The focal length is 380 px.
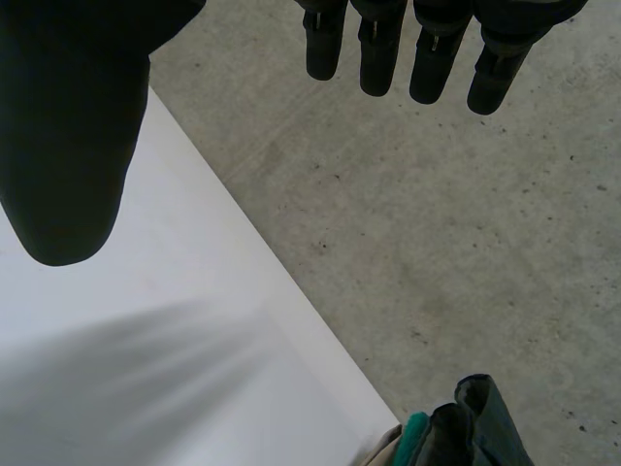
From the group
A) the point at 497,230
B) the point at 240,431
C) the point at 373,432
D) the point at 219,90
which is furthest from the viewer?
the point at 219,90

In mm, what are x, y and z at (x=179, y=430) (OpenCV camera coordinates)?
(-81, 128, 242)

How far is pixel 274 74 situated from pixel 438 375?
572 millimetres

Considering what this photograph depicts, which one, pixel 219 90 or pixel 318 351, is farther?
pixel 219 90

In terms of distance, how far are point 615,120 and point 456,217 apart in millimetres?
251

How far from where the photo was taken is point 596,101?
0.540m

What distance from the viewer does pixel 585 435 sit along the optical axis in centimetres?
53.1

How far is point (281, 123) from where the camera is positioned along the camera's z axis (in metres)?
0.672

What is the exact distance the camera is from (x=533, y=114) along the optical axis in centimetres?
56.2

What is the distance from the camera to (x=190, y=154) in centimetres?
65.5

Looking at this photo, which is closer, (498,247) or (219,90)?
(498,247)

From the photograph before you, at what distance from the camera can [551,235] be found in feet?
1.807

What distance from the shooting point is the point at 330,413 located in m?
0.423

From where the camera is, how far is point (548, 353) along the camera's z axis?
1.793 feet

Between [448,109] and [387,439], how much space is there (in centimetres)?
47.6

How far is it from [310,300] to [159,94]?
49.3cm

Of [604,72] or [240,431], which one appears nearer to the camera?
[240,431]

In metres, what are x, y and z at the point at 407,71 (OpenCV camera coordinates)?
(0.161, -0.256, 0.615)

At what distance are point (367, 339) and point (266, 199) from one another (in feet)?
0.956

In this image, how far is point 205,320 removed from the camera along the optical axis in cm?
34.7

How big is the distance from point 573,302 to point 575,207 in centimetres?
13.6

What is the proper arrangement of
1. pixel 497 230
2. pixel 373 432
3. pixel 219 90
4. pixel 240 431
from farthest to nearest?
pixel 219 90, pixel 497 230, pixel 373 432, pixel 240 431

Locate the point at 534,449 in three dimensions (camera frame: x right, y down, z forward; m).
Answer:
(0.328, 0.318, 0.547)
